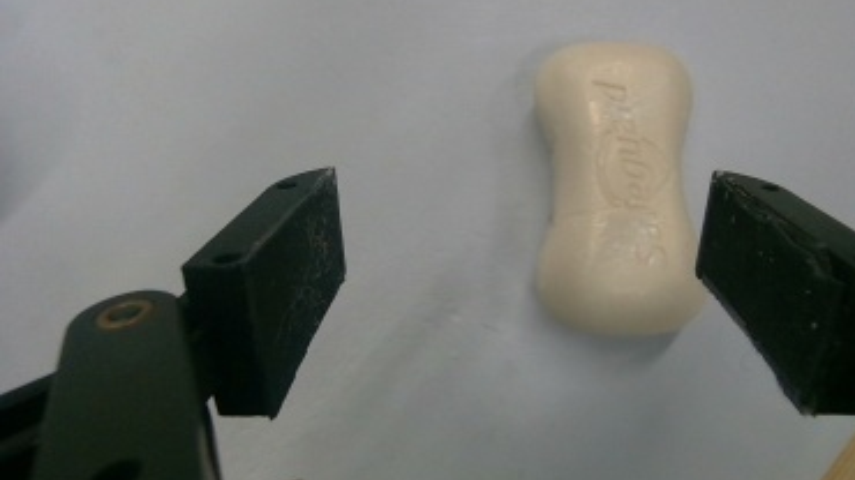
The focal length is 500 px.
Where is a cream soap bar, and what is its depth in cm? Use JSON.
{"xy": [618, 197], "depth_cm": 14.5}
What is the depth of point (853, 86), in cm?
18.9
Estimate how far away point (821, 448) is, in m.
0.16
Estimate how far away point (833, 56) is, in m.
0.19
